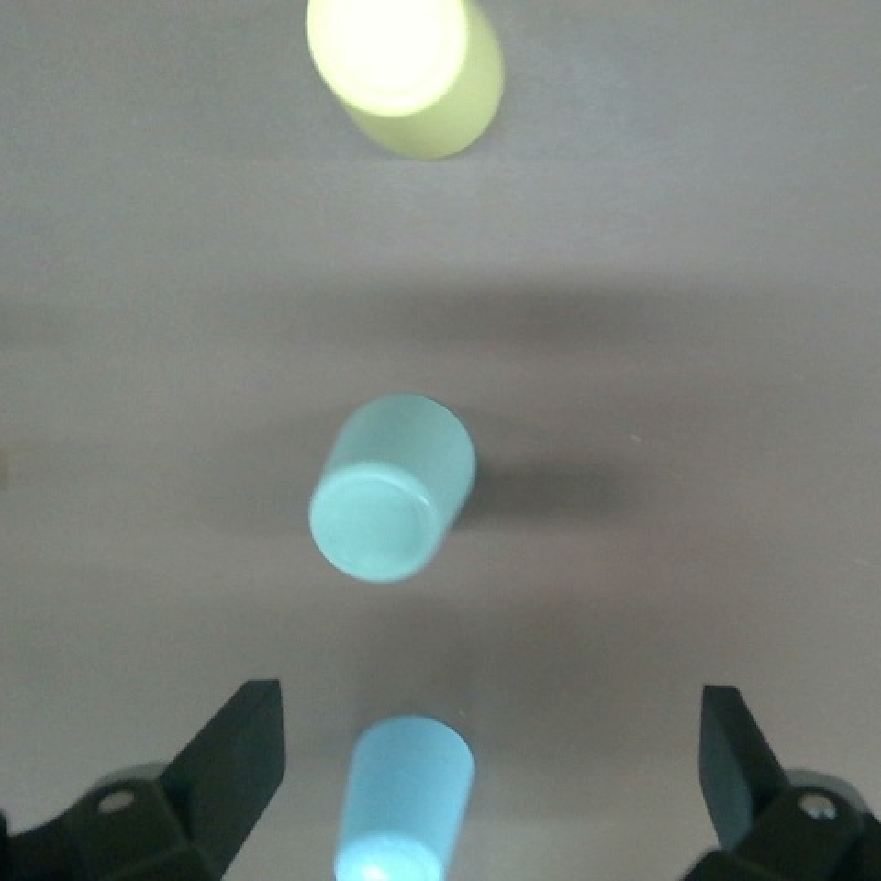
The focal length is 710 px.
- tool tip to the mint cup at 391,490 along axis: 140 mm.
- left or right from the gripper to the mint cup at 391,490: Left.
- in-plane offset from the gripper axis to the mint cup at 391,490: Left: 53 mm, then up: 24 mm.
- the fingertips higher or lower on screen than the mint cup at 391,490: Lower.
